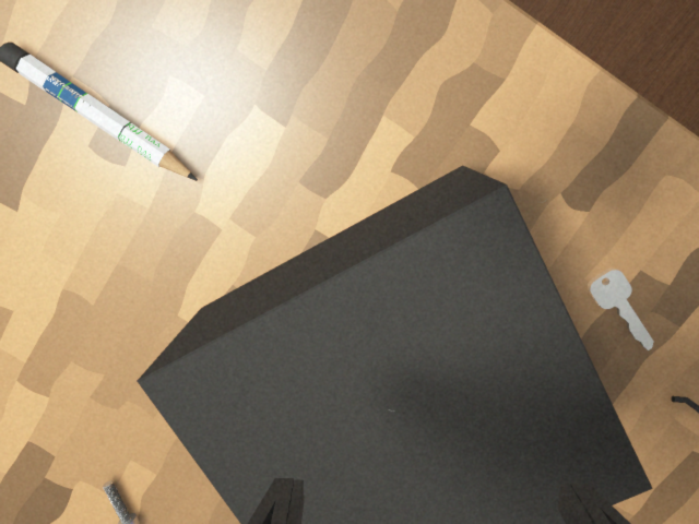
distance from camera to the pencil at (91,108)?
Looks like 9.4 inches.

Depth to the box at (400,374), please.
It's 7.5 inches away.

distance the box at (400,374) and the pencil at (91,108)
I'd say 7.4 inches.

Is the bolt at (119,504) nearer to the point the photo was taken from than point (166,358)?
No.

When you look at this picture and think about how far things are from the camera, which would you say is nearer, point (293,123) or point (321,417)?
That would be point (321,417).

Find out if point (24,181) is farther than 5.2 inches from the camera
Yes.

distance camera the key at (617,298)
10.3 inches from the camera.

